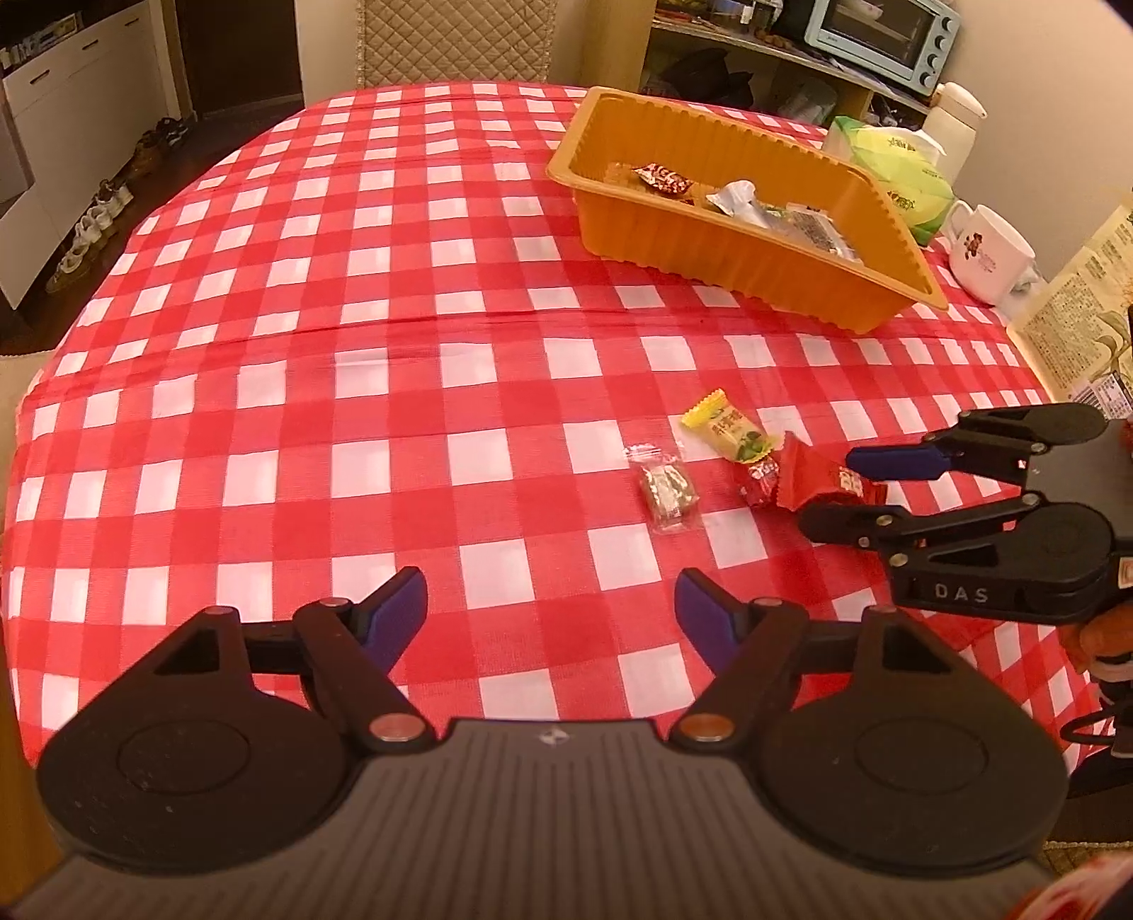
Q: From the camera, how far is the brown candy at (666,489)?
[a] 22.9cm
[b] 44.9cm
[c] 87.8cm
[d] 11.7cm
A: a
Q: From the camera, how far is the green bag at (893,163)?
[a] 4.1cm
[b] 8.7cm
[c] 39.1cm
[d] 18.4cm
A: c
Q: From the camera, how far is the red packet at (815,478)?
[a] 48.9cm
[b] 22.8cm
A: b
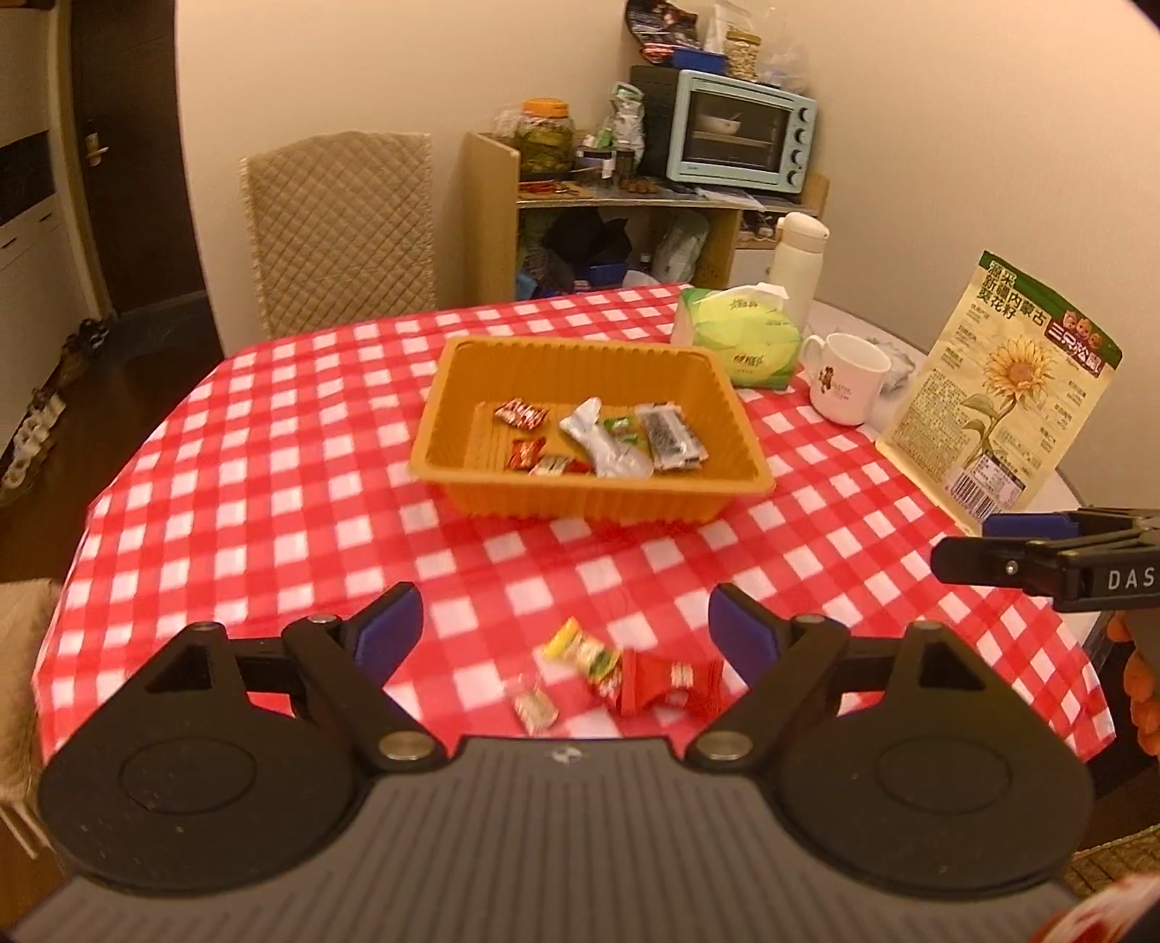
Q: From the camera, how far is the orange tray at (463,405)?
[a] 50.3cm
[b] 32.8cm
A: a
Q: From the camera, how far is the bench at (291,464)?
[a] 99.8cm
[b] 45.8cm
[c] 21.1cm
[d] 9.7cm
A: b
